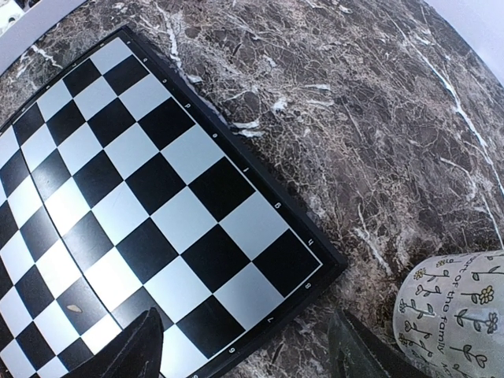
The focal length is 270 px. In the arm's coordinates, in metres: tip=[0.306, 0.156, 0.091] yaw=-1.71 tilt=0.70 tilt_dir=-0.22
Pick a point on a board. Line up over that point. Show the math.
Board: at (137, 208)
Going straight down, the gripper lands at: (238, 301)
Gap right in the image ~ -0.067 m
Gap up in the image ~ 0.057 m
Image right, in the arm's axes = (cos(yaw), sin(yaw)) = (cos(-1.71), sin(-1.71)) = (-0.139, -0.990)
Image up, in the arm's axes = (-sin(yaw), cos(yaw)) = (0.990, -0.139)
Move = gap right * image right + gap up * image up = -0.067 * (-0.139, -0.990) + 0.057 * (0.990, -0.139) = (0.066, 0.058) m
New position = tip + move = (0.306, 0.156) + (0.066, 0.058) = (0.372, 0.214) m
Length of the move = sqrt(0.066**2 + 0.058**2) = 0.088 m
Already lined up (within 0.02 m)? 0.088 >= 0.02, so no
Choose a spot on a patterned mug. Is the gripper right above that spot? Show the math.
Patterned mug: at (449, 309)
Going straight down, the gripper lands at: (238, 301)
Gap right in the image ~ 0.116 m
Gap up in the image ~ -0.011 m
Image right, in the arm's axes = (cos(yaw), sin(yaw)) = (cos(-1.71), sin(-1.71)) = (-0.139, -0.990)
Image up, in the arm's axes = (-sin(yaw), cos(yaw)) = (0.990, -0.139)
Move = gap right * image right + gap up * image up = 0.116 * (-0.139, -0.990) + (-0.011) * (0.990, -0.139) = (-0.027, -0.113) m
New position = tip + move = (0.306, 0.156) + (-0.027, -0.113) = (0.279, 0.043) m
Length of the move = sqrt((-0.027)**2 + (-0.113)**2) = 0.116 m
Lined up (within 0.02 m)? 0.116 >= 0.02, so no
